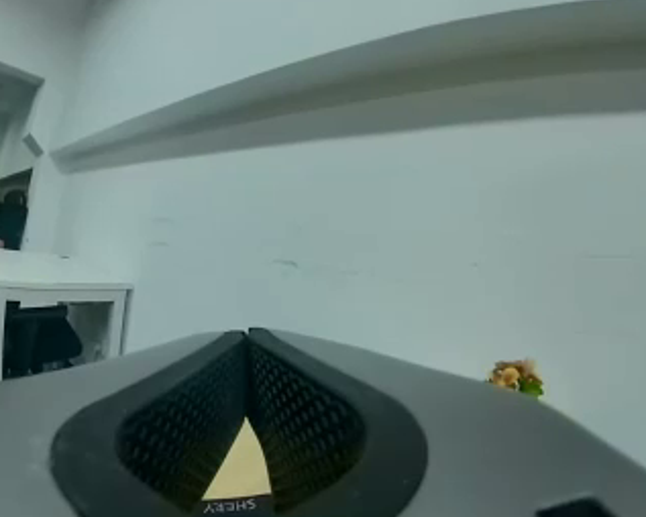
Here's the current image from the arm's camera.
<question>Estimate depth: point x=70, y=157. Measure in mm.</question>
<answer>1755 mm from the camera.</answer>
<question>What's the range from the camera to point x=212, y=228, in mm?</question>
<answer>Maybe 997 mm.</answer>
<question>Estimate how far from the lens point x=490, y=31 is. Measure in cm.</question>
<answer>Point x=490, y=31 sits about 50.2 cm away.</answer>
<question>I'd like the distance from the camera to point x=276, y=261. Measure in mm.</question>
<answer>875 mm or so.</answer>
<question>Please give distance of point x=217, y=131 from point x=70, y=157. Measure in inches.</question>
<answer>My estimate is 68.2 in.</answer>
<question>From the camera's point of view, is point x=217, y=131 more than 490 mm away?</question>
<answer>yes</answer>
